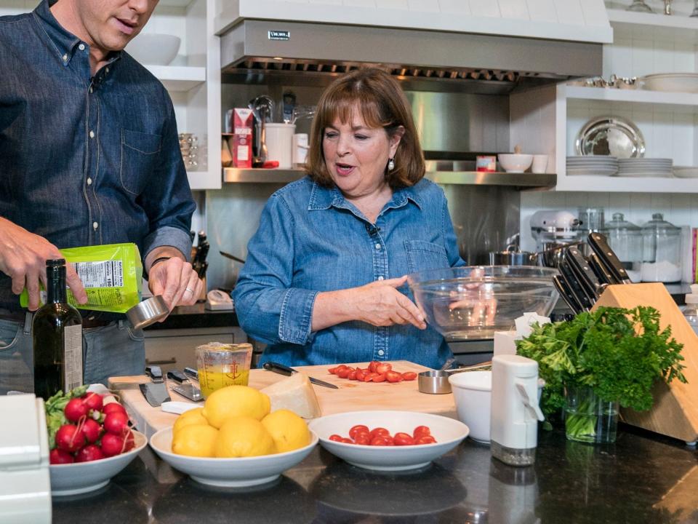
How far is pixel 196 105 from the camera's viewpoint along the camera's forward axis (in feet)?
11.5

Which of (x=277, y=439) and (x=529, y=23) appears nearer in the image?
(x=277, y=439)

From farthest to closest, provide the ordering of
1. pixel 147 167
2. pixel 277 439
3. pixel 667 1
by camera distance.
pixel 667 1 > pixel 147 167 > pixel 277 439

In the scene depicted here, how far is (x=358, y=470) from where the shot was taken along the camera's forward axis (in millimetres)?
1210

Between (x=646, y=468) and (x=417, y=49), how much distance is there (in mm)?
2301

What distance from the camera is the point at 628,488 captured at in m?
1.16

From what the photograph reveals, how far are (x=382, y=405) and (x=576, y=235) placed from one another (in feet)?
9.10

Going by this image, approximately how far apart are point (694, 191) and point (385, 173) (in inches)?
93.2

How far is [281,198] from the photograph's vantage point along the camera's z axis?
7.14 feet

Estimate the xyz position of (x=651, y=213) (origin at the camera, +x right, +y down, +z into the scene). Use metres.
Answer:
(1.58, -0.25, 4.50)

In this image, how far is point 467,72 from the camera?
3500mm

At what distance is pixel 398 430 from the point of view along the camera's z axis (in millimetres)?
1332

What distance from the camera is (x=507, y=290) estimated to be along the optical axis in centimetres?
173

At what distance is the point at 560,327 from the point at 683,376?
0.70ft

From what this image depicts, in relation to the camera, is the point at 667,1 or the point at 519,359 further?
the point at 667,1

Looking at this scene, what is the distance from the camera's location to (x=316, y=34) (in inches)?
123

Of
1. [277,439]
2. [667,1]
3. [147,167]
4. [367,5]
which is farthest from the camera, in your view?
[667,1]

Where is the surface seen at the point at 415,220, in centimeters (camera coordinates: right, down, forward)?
(18, -11, 228)

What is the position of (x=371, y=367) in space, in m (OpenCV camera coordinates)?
(0.05, 0.22, 1.82)

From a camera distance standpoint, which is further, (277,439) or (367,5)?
(367,5)

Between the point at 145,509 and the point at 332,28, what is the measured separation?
238cm

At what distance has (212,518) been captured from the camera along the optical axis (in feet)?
3.38

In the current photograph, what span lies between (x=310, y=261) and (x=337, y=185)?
22 centimetres
